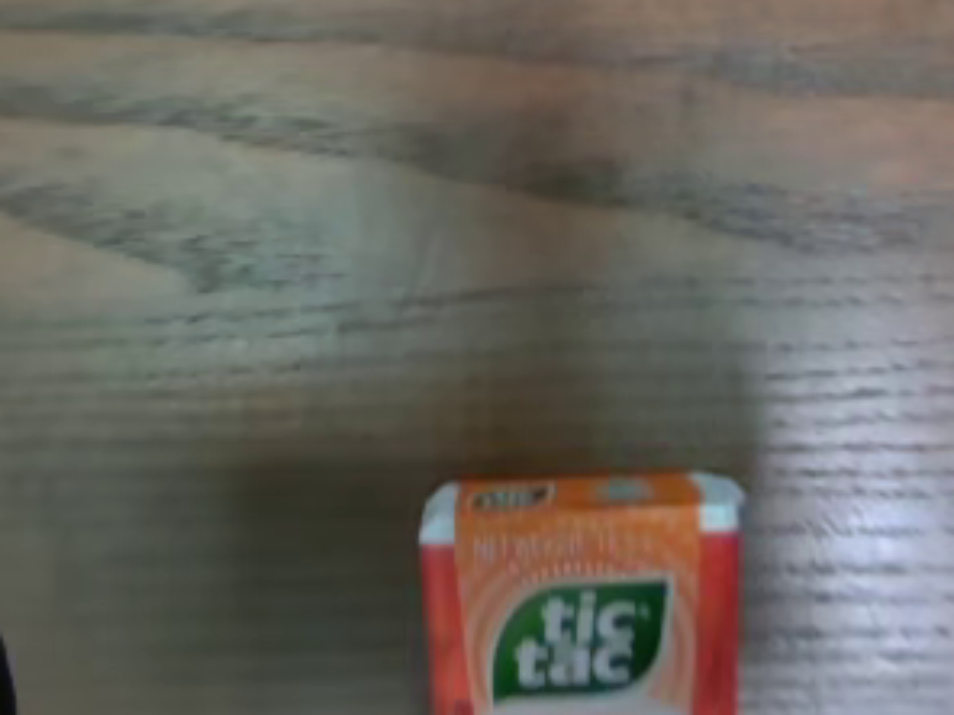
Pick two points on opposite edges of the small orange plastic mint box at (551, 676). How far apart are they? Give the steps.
Actual size ≈ 3.6 cm
Endpoints: (433, 676), (733, 676)
Size in the image = 733 − 433 = 300 px
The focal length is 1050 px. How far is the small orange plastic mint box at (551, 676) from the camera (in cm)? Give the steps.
Depth = focal length × actual size ÷ size in the image = 1050 × 3.6 ÷ 300 = 12.6 cm
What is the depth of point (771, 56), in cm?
13.2
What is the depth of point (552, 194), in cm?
13.4
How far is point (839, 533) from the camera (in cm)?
13.8
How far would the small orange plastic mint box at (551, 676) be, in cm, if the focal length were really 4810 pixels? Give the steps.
Depth = focal length × actual size ÷ size in the image = 4810 × 3.6 ÷ 300 = 57.7 cm
